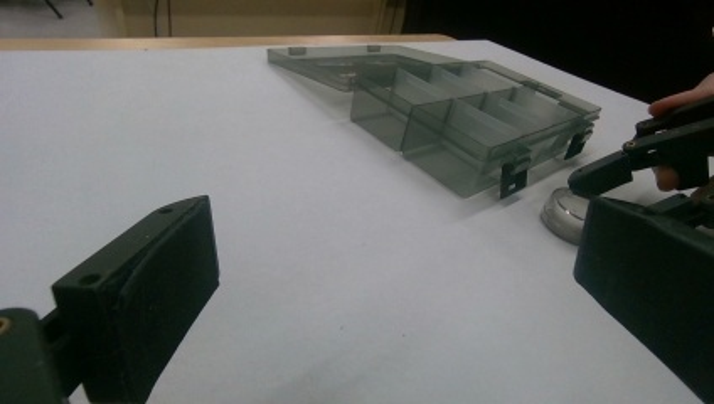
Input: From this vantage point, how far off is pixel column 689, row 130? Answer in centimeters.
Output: 22.4 cm.
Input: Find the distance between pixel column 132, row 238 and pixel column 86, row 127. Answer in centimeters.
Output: It comes to 21.9 cm.
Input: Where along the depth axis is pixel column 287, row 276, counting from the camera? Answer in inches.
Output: 6.7 in from the camera.
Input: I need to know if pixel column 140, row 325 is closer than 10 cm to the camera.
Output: yes
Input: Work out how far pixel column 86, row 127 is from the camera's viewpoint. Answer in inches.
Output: Somewhere near 9.2 in.
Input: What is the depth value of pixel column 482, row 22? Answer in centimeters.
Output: That's 123.8 cm.
